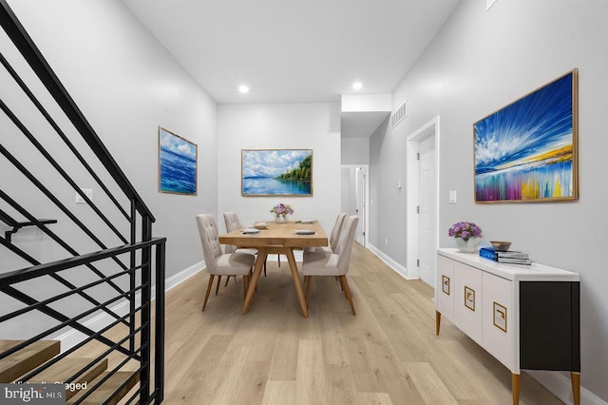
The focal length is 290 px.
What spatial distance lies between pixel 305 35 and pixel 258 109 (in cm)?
212

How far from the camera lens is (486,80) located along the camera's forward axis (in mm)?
2195

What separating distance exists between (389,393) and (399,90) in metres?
3.92

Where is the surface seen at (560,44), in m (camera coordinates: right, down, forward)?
(1.38, -0.85, 1.55)

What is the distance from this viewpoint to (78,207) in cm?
210

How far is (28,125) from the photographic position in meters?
1.74

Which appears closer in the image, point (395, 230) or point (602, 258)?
point (602, 258)

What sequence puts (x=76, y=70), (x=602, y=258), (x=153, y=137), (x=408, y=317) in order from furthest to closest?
(x=153, y=137) > (x=408, y=317) > (x=76, y=70) > (x=602, y=258)

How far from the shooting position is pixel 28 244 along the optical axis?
1.73 metres

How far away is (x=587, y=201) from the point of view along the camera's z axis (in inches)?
55.2

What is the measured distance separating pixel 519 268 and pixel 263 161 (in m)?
4.08

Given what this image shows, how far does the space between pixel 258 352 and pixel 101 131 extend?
2.10m

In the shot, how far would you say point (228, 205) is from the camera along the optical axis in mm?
5059

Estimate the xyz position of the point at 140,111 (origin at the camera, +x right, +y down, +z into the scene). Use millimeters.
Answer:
(-1615, -894, 2840)

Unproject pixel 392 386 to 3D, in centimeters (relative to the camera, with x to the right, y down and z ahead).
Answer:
(50, 103, 161)

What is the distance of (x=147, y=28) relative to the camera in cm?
298

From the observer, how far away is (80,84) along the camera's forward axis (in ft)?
6.99

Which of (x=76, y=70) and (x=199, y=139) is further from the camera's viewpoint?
(x=199, y=139)

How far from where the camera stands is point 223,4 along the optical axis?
8.53ft

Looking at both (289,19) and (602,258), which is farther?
(289,19)

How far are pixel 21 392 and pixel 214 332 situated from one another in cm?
143

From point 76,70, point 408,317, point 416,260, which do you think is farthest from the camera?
point 416,260

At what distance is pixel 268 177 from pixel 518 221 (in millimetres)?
3773
